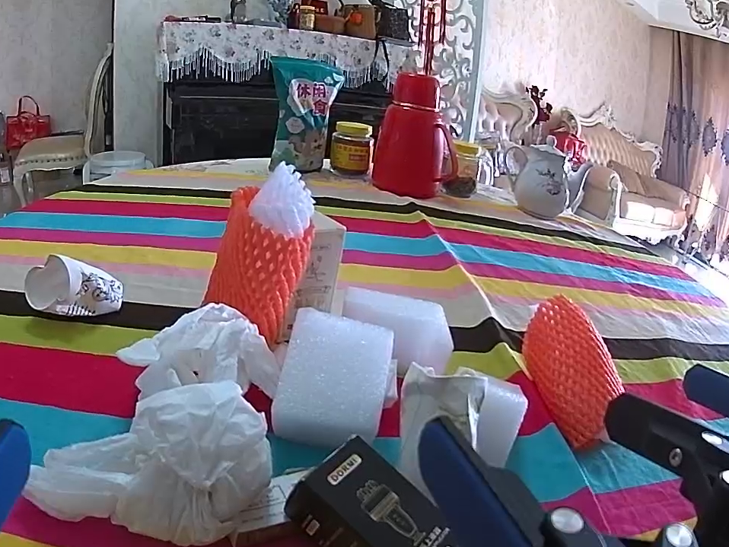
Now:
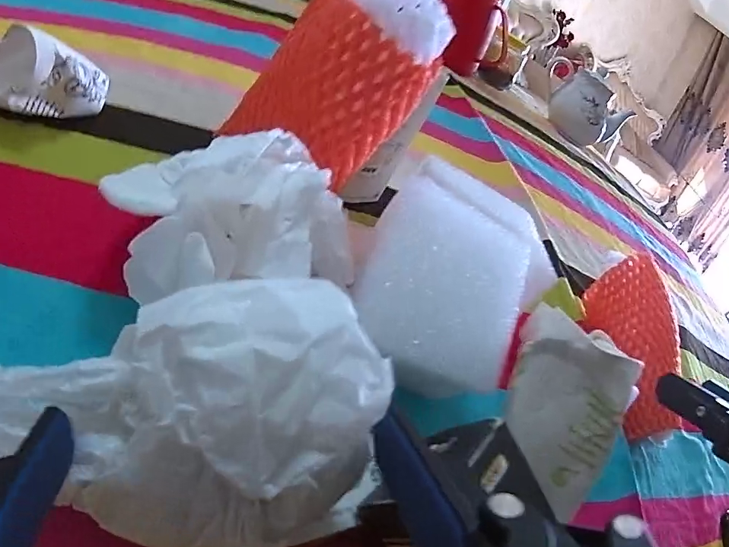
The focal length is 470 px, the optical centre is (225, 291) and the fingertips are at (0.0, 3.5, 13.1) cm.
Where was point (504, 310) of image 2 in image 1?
[373, 376]
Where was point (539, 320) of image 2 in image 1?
[405, 376]
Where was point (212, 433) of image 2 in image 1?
[175, 456]
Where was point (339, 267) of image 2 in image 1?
[268, 378]
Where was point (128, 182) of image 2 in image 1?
[134, 349]
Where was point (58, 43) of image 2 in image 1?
[83, 265]
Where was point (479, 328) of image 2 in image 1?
[356, 391]
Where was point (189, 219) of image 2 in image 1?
[166, 363]
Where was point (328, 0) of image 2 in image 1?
[236, 209]
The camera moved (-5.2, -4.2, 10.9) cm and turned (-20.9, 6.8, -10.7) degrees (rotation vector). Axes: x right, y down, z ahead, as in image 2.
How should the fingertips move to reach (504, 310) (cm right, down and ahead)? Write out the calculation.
In image 1: (373, 376)
Lens distortion: too large to triangulate
Estimated depth ≈ 15.5 cm
Right of the camera ≈ 10.6 cm
Down from the camera ≈ 0.7 cm
Offset = (right, down, depth) - fingertips = (10.6, 0.7, 15.5) - (0.0, 3.5, 13.1) = (10.6, -2.8, 2.4) cm
Between the fingers? no
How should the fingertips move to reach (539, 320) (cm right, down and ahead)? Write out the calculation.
In image 1: (405, 376)
Lens distortion: too large to triangulate
Estimated depth ≈ 15.5 cm
Right of the camera ≈ 12.4 cm
Down from the camera ≈ 1.1 cm
Offset = (right, down, depth) - fingertips = (12.4, 1.1, 15.5) - (0.0, 3.5, 13.1) = (12.4, -2.4, 2.4) cm
Between the fingers? no
